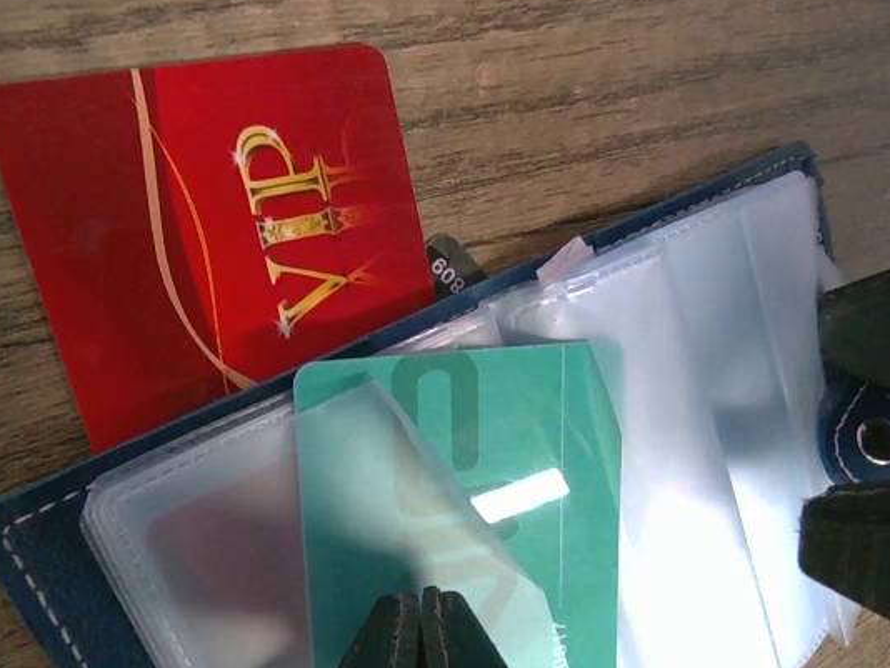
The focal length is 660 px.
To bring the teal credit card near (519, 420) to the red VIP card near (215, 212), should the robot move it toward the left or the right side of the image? left
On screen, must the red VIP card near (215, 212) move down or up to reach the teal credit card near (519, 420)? down
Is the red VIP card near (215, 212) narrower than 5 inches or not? yes
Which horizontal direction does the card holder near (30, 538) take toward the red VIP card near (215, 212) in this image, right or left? right
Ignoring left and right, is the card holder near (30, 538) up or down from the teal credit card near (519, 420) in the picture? down
